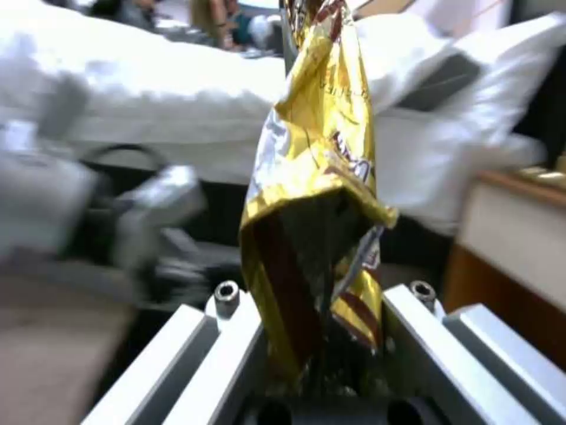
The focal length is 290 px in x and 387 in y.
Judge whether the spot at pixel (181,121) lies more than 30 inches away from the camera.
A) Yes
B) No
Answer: B
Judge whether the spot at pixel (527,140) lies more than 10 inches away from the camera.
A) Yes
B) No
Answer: A
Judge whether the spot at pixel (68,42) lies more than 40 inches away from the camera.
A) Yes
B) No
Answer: B
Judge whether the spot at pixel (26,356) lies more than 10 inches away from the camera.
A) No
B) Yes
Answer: B
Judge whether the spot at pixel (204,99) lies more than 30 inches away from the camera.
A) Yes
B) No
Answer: B
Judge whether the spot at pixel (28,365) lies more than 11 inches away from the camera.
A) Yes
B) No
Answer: A
